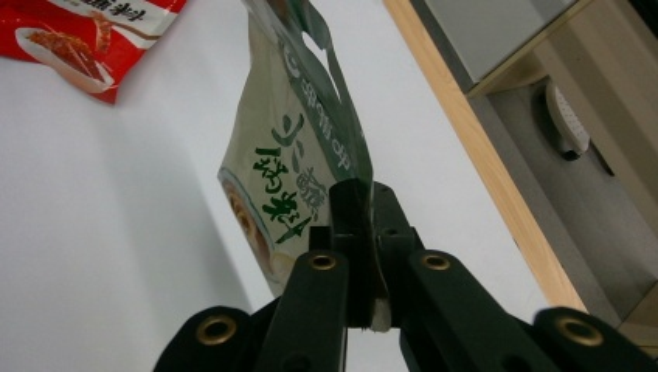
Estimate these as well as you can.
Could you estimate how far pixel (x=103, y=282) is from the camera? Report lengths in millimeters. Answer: Approx. 233 mm.
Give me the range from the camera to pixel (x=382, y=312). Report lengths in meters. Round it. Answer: Approx. 0.08 m.
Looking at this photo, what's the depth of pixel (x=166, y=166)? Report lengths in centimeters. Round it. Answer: Approx. 28 cm.
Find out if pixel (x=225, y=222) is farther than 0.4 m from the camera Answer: No.
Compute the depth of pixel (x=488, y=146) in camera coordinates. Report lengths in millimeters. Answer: Approx. 494 mm.
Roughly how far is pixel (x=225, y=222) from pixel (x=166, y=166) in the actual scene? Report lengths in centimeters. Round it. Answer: Approx. 7 cm.
